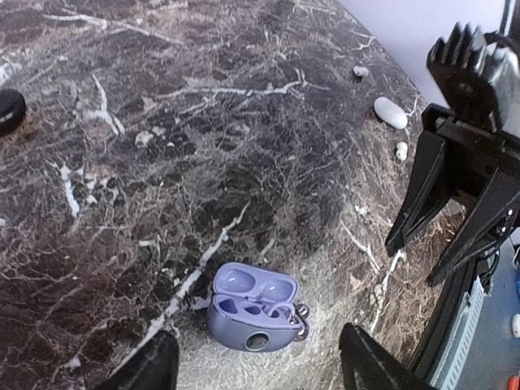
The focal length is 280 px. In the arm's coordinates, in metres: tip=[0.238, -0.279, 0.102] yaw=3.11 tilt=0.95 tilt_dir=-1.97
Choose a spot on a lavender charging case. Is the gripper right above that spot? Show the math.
Lavender charging case: pixel (239, 324)
Spot straight below the gripper: (196, 332)
Offset right in the picture: about 0.017 m
Offset up in the picture: about 0.007 m
Picture right, in the arm's axes = (cos(yaw), sin(yaw)) = (cos(3.11), sin(3.11)) = (-1.000, 0.032)
Picture up, in the arm's axes = (-sin(yaw), cos(yaw)) = (-0.032, -1.000)
Move = offset right * picture right + offset up * picture up = 0.017 * (-1.000, 0.032) + 0.007 * (-0.032, -1.000) = (-0.017, -0.006) m
Target = tip + move = (0.238, -0.279) + (-0.017, -0.006) = (0.221, -0.285) m
Distance to move = sqrt((-0.017)^2 + (-0.006)^2) = 0.018 m
Lined up (within 0.02 m)? 0.018 < 0.02, so yes
